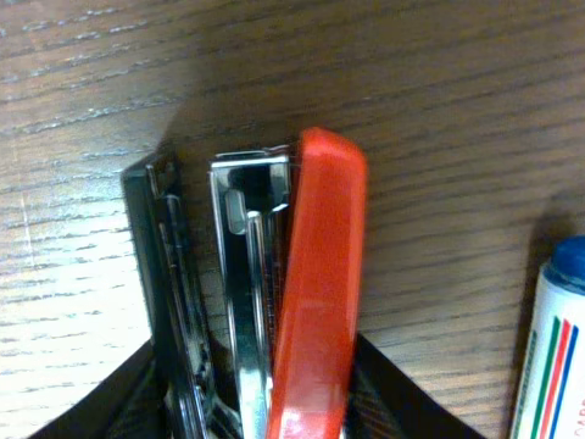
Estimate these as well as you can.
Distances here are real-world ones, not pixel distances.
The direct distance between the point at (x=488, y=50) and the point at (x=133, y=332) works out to 98 millimetres.
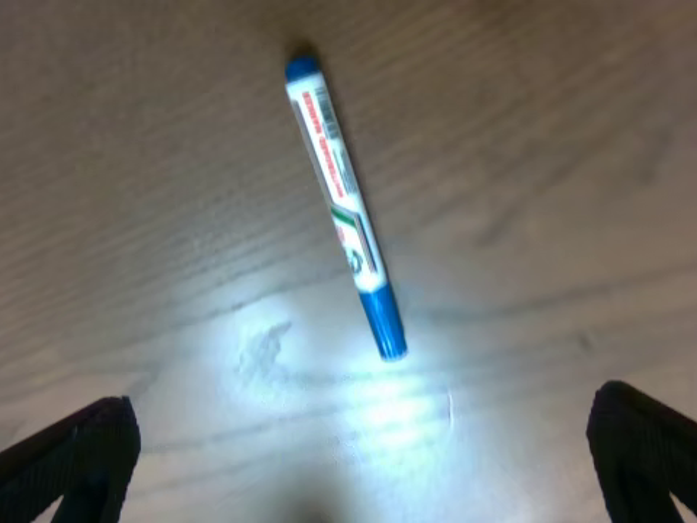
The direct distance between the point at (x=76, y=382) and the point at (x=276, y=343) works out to 108 millimetres.
